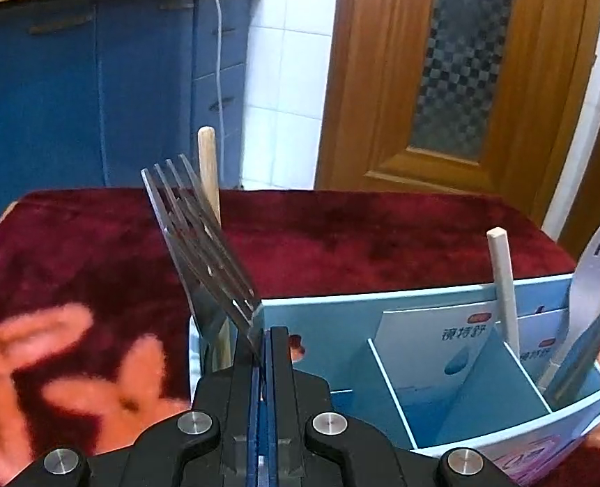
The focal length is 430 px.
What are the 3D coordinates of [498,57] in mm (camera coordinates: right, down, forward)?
(626, -564, 1144)

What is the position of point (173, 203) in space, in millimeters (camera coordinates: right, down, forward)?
(-33, -11, 110)

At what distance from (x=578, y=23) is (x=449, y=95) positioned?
518 millimetres

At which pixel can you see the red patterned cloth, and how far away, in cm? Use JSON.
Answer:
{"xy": [19, 362], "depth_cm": 21.0}

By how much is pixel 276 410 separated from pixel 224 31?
128.9 cm

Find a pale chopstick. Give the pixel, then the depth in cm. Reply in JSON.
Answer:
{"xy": [502, 288], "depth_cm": 15.8}

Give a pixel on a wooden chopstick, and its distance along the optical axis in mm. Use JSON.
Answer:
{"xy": [208, 181], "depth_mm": 121}

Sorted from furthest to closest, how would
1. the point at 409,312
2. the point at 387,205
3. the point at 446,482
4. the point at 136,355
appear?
the point at 387,205
the point at 136,355
the point at 409,312
the point at 446,482

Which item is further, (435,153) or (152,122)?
(435,153)

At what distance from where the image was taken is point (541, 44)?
3.554 feet

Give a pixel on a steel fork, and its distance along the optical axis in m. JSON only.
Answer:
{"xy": [200, 256], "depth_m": 0.113}

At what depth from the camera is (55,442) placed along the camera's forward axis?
178 millimetres

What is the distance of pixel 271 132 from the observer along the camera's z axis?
1536 millimetres

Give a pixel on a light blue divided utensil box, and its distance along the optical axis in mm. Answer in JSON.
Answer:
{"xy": [456, 410], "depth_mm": 195}

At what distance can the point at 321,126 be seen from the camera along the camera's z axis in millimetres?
1450

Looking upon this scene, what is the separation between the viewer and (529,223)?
445 mm

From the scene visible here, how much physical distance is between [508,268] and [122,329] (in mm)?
218

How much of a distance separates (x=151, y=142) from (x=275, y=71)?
0.620m

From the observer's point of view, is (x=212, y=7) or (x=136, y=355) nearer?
(x=136, y=355)

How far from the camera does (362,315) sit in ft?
0.508

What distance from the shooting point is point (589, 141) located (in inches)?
45.09

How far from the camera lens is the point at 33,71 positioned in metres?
0.559
